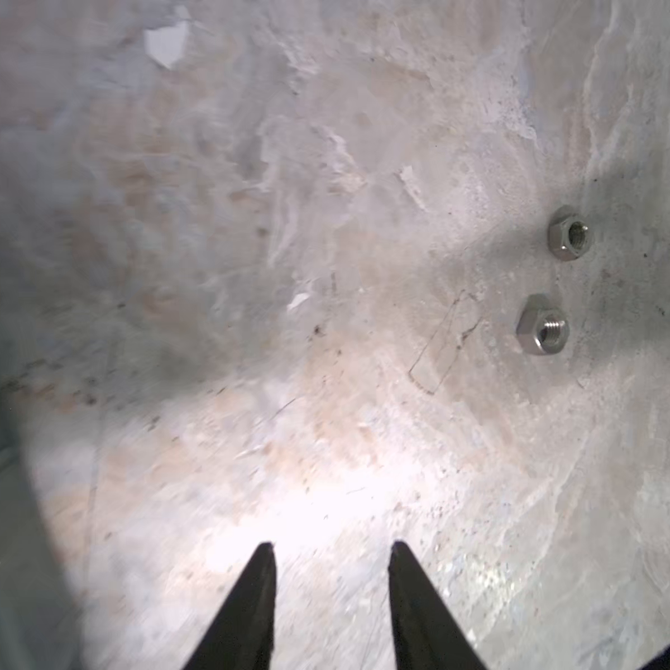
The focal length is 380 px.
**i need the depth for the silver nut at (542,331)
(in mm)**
About 211mm.

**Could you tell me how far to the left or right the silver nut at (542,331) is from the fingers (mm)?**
Right: 120mm.

